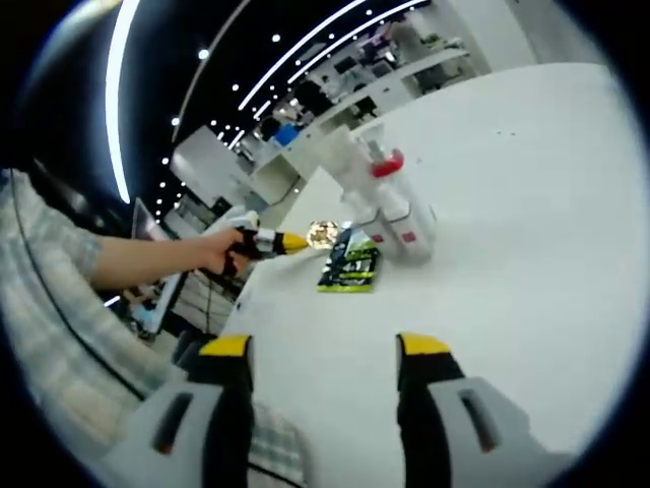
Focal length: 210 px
The distance from the camera to the gold sachet at pixel (322,233) is 398 millimeters.
The estimated depth of the red cap at pixel (384,165) from the camera is 213 millimeters.
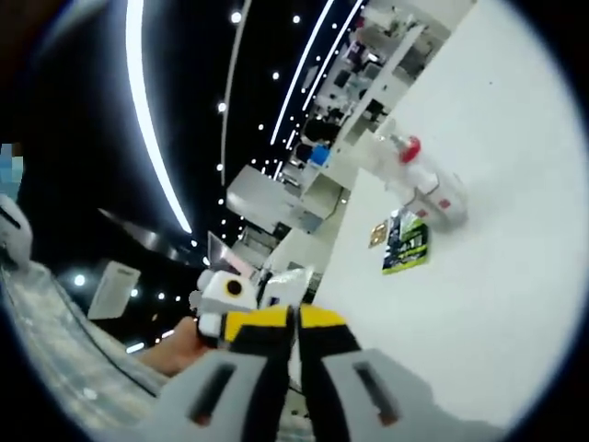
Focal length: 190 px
The distance from the camera to the sachet at pixel (406,242) is 313 millimeters.
The estimated depth of pixel (375,110) from the camera is 2652 millimeters.
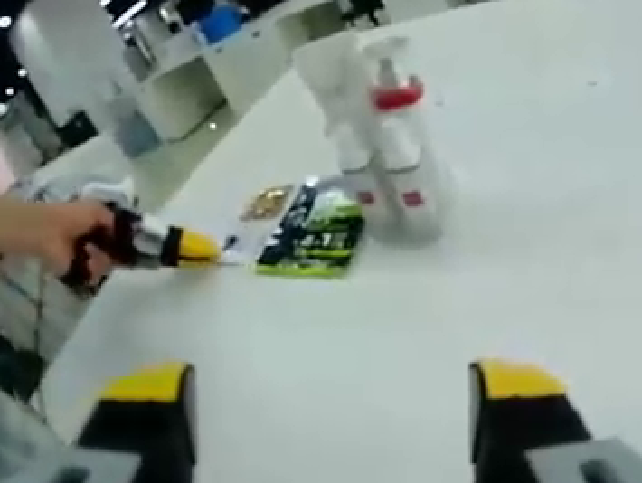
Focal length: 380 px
The distance from the camera to pixel (31,132) is 4151 millimeters.
The estimated depth of pixel (190,259) from the camera is 420 millimeters.
